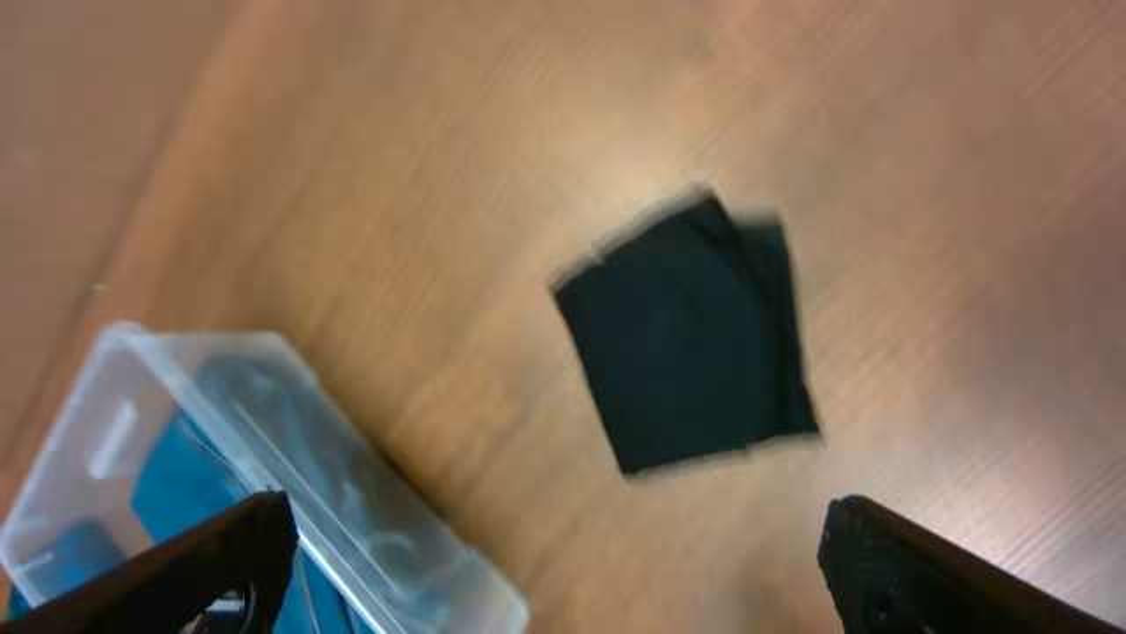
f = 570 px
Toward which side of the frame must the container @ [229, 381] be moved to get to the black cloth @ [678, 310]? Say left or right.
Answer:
right
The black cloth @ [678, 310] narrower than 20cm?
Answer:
yes
